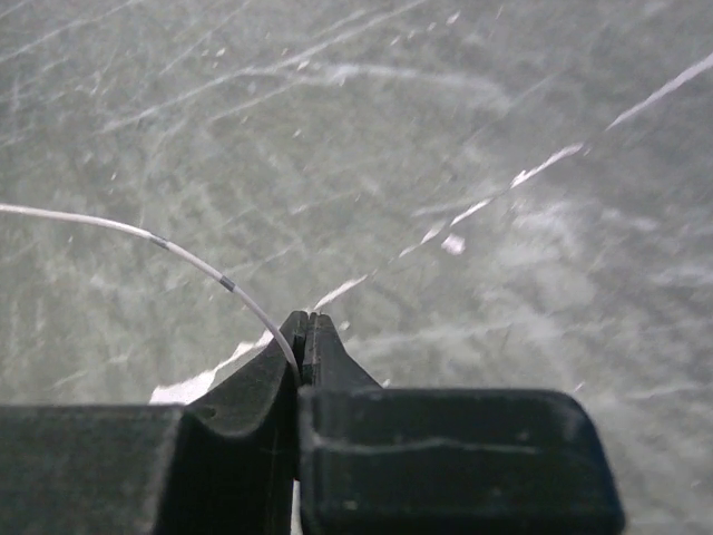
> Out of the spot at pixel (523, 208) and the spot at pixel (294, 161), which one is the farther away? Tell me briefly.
The spot at pixel (294, 161) is more distant.
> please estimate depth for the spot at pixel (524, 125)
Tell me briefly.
20.7 centimetres from the camera.
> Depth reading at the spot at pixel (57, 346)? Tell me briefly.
Approximately 23.9 centimetres.
